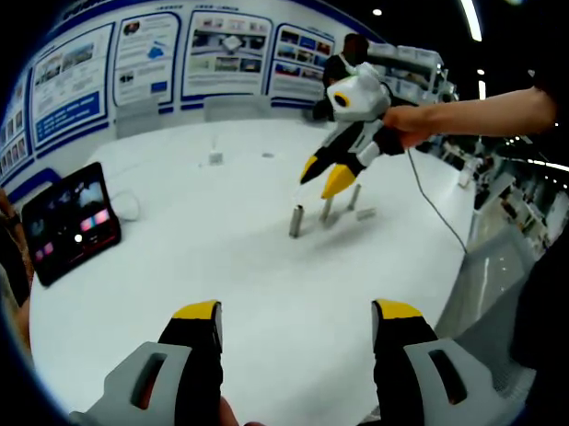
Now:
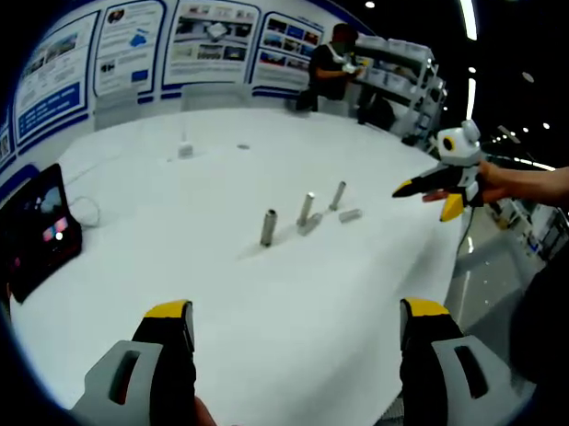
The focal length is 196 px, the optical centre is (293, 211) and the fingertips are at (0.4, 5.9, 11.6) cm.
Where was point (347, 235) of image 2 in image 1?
[364, 232]
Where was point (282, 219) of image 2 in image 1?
[307, 214]
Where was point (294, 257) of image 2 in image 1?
[317, 250]
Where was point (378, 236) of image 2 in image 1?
[392, 232]
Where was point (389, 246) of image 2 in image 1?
[402, 241]
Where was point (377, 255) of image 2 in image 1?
[391, 248]
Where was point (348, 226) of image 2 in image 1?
[364, 224]
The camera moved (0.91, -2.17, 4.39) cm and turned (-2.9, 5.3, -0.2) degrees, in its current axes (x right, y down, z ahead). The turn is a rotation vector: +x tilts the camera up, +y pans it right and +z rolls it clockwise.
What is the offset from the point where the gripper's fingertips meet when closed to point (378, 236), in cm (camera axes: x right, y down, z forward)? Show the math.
Match in image 1: (392, 232)
Lens distortion: small
Without the rotation = (392, 232) rotated by (2.9, -5.3, 0.2) degrees = (370, 222)
Shift in y = 222 - 236 = -14 px
Pixels from centre = 222 - 211 = 11 px
Depth = (focal length * move down - pixels from centre * move ahead) / shift = (196 * (-2.17) - 11 * 4.39) / (-14) = (-425.32 - 48.29) / (-14) = -473.61 / (-14) = 33.8 cm
Right of the camera ~ 15.9 cm
Down from the camera ~ 4.5 cm
Offset = (right, down, depth) - fingertips = (15.9, 4.5, 33.8) - (0.4, 5.9, 11.6) = (15.5, -1.4, 22.2) cm
Is that point where the fingertips would close? no
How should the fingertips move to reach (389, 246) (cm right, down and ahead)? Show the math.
Match in image 1: (402, 241)
Lens distortion: significant, but it mostly cancels in the depth
Without the rotation = (402, 241) rotated by (2.9, -5.3, 0.2) degrees = (379, 230)
Shift in y = 230 - 246 = -16 px
Pixels from centre = 230 - 211 = 19 px
Depth = (focal length * move down - pixels from centre * move ahead) / shift = (196 * (-2.17) - 19 * 4.39) / (-16) = (-425.32 - 83.41) / (-16) = -508.73 / (-16) = 31.8 cm
Right of the camera ~ 17.4 cm
Down from the camera ~ 6.1 cm
Offset = (right, down, depth) - fingertips = (17.4, 6.1, 31.8) - (0.4, 5.9, 11.6) = (17.0, 0.2, 20.2) cm
Is that point where the fingertips would close? no
